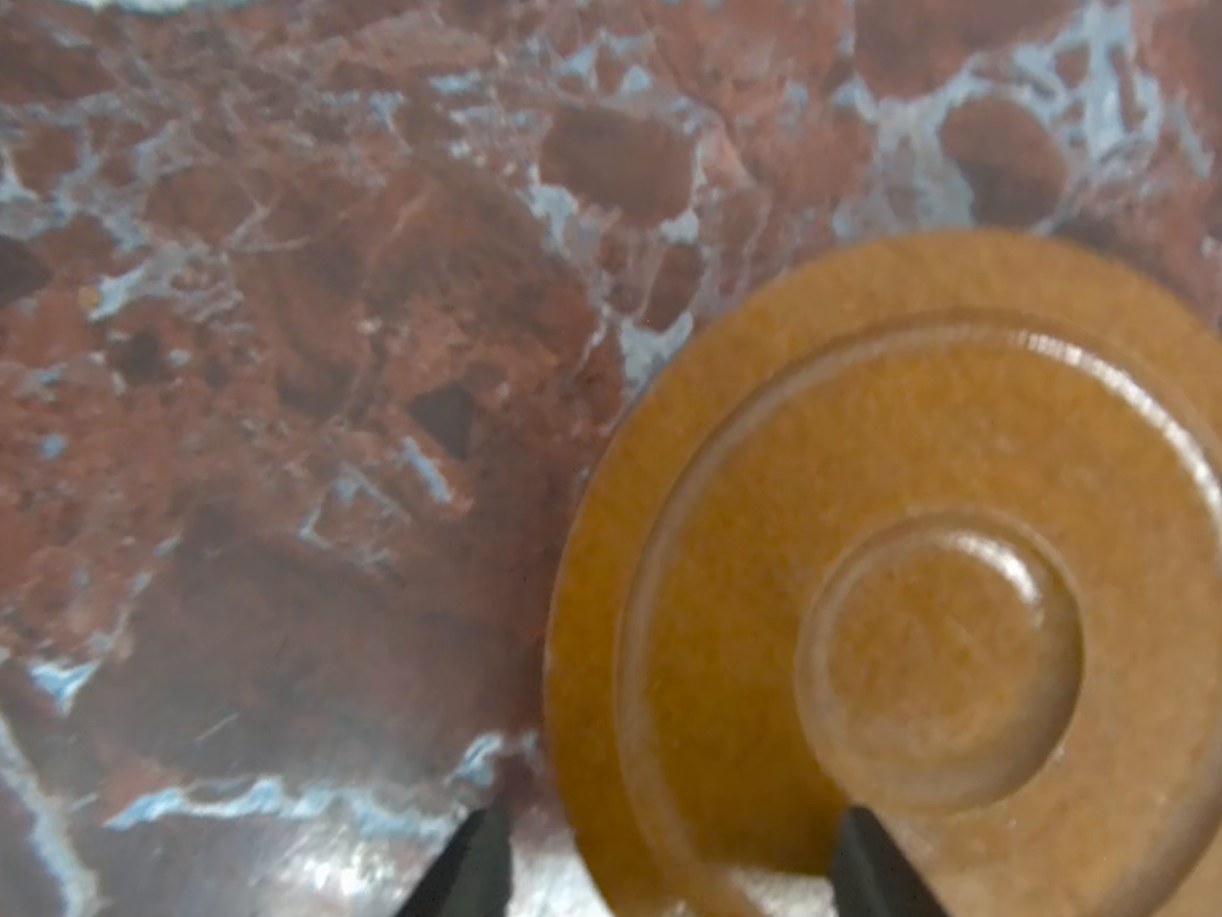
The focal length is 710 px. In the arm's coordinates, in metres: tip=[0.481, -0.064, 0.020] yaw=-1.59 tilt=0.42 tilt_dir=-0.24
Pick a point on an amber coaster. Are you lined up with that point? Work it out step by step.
Amber coaster: pixel (948, 562)
Where the gripper would land: (663, 854)
Error right in the picture ≈ 0.039 m
Error up in the picture ≈ 0.037 m
Picture right, in the arm's axes = (cos(yaw), sin(yaw)) = (cos(-1.59), sin(-1.59)) = (-0.019, -1.000)
Picture up, in the arm's axes = (-sin(yaw), cos(yaw)) = (1.000, -0.019)
Move = error right × picture right + error up × picture up = 0.039 × (-0.019, -1.000) + 0.037 × (1.000, -0.019) = (0.036, -0.040) m
Target = tip + move = (0.481, -0.064) + (0.036, -0.040) = (0.517, -0.104) m
Length of the move = √(0.036² + (-0.040)²) = 0.054 m
Lined up (within 0.02 m)? 0.054 ≥ 0.02, so no
